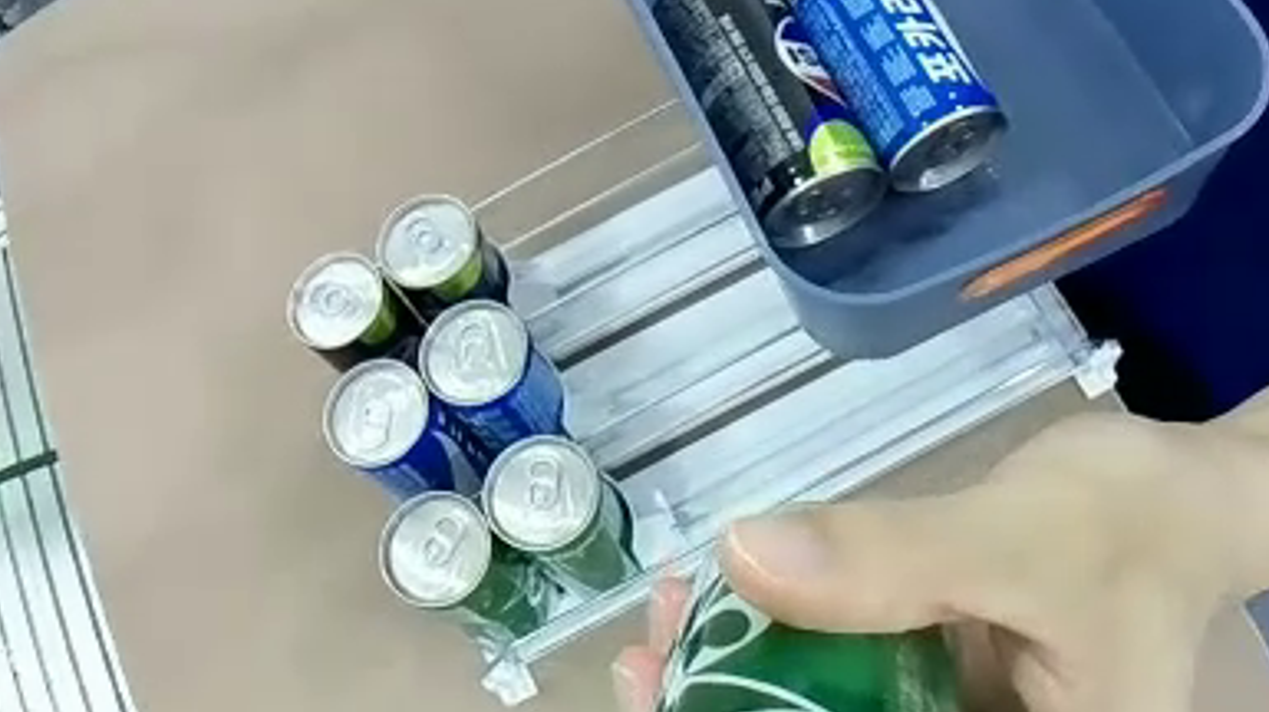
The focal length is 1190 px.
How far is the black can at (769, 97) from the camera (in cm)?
45.5
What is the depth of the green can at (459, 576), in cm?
52.6
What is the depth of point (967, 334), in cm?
65.0
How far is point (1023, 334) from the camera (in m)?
0.65
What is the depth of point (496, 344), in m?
0.53
